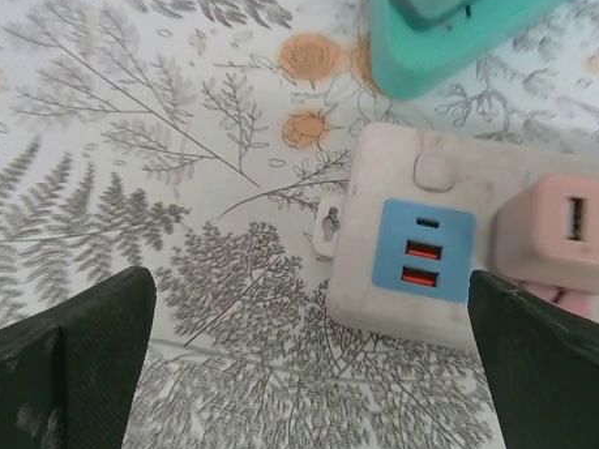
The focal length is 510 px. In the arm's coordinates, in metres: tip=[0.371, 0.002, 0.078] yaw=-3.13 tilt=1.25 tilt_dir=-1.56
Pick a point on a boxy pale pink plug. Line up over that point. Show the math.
Boxy pale pink plug: pixel (590, 234)
Where the gripper would land: (310, 319)
Gap right in the image ≈ 0.077 m
Gap up in the image ≈ 0.009 m
Image right, in the arm's axes = (cos(yaw), sin(yaw)) = (cos(-3.13), sin(-3.13)) = (-1.000, -0.012)
Image up, in the arm's axes = (-sin(yaw), cos(yaw)) = (0.012, -1.000)
Move = gap right × image right + gap up × image up = 0.077 × (-1.000, -0.012) + 0.009 × (0.012, -1.000) = (-0.077, -0.010) m
Goal = tip + move = (0.371, 0.002) + (-0.077, -0.010) = (0.294, -0.008) m
Length of the move = √((-0.077)² + (-0.010)²) = 0.078 m
Lined up before moving (within 0.02 m)? 0.078 ≥ 0.02, so no
